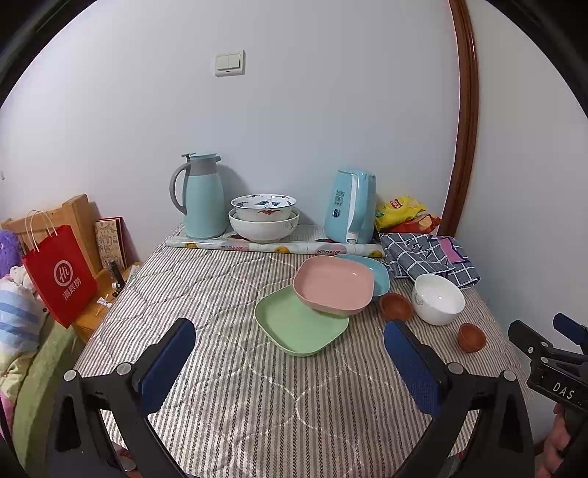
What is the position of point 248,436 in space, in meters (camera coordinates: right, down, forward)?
(-0.052, 0.227, 0.213)

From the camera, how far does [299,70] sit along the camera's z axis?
492mm

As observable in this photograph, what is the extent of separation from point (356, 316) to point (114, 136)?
3.069 ft

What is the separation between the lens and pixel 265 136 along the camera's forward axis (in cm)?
60.1

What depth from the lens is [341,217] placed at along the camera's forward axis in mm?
582

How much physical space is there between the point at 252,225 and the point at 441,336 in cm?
48.7

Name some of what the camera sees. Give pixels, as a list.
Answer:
- red paper bag (62, 281)

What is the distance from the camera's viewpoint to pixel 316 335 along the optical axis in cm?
35.8

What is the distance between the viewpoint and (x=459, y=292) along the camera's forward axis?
14.72 inches

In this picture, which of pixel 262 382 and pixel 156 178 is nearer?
pixel 262 382

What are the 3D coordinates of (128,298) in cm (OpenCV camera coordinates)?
(-35.1, 9.4, 39.3)

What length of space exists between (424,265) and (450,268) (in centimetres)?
10.5

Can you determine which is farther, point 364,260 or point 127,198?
point 127,198

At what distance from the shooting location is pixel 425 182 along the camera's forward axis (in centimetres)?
67.1

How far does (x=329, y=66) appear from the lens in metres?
0.482

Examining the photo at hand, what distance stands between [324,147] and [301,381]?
0.611 m

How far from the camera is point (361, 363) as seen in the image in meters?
0.314
